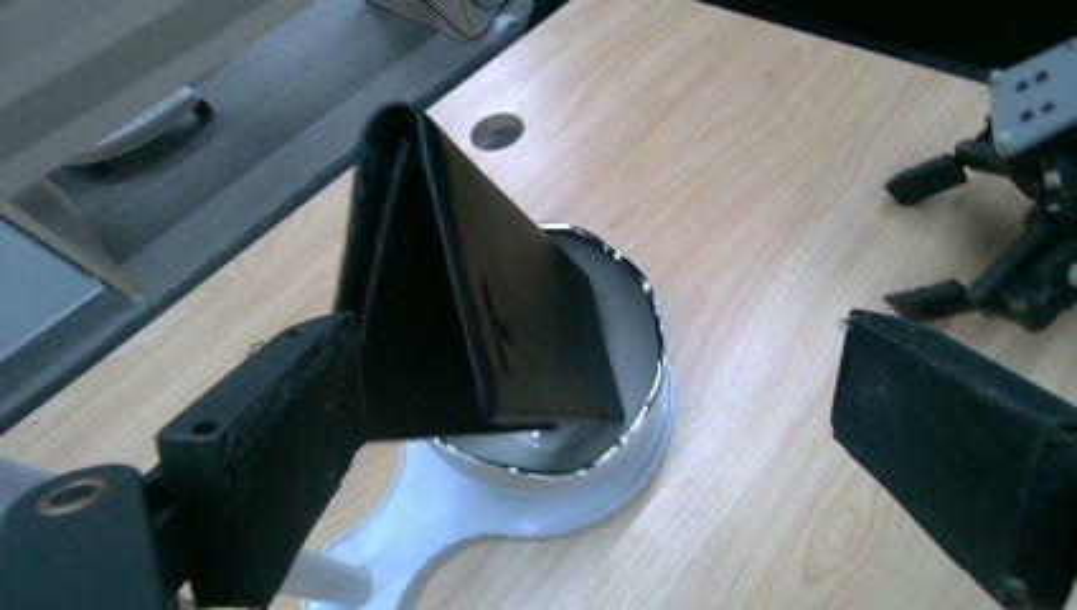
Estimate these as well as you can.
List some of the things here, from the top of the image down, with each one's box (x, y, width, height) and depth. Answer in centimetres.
- black leather wallet: [335, 104, 287, 336]; 13.7 cm
- white plastic stand: [325, 226, 348, 381]; 31.2 cm

